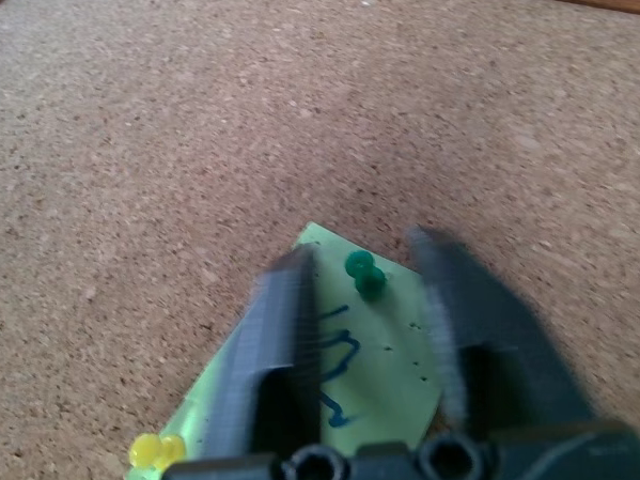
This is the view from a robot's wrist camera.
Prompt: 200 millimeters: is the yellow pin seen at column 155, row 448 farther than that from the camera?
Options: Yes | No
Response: No

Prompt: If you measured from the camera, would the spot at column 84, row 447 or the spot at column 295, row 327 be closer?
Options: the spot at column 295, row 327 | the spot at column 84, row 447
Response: the spot at column 295, row 327

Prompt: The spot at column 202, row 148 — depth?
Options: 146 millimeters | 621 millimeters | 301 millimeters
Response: 146 millimeters

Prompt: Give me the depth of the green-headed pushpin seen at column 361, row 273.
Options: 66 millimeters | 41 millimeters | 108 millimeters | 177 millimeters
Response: 108 millimeters

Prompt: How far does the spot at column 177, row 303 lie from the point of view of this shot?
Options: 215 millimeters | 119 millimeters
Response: 119 millimeters

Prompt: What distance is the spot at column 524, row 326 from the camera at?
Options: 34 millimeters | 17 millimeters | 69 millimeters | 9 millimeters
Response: 69 millimeters

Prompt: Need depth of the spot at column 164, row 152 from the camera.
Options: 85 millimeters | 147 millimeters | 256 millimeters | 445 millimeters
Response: 147 millimeters

